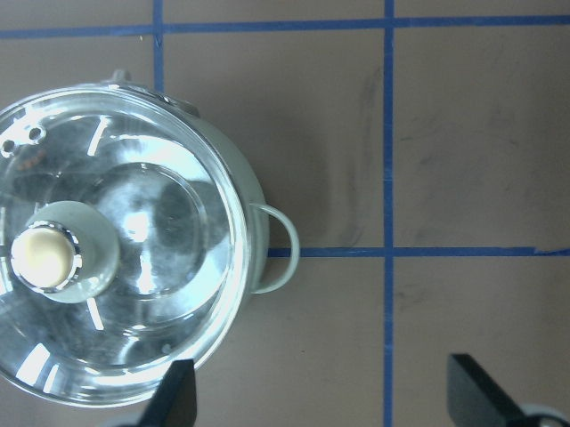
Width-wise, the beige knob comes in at 4 cm.
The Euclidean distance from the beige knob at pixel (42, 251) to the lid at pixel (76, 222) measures 3 cm.
